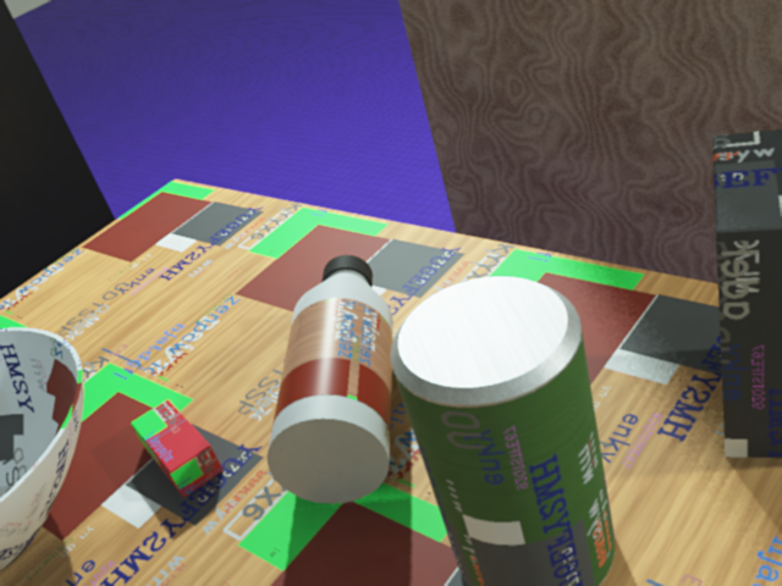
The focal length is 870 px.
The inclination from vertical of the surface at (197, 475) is 0 deg.
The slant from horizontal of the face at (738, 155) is 0 deg.
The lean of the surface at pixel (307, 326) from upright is 71 deg.
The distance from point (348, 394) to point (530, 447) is 12.8 centimetres.
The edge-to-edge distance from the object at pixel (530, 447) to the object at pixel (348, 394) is 3.9 centimetres.
